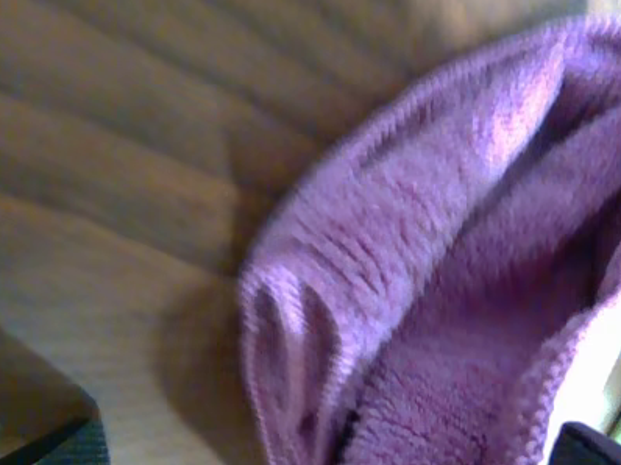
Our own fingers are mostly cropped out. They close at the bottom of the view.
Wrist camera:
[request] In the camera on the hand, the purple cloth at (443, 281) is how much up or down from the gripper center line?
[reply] 1.5 centimetres up
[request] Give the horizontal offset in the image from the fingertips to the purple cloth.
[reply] 3.1 centimetres right
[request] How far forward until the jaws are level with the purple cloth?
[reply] about 3.8 centimetres
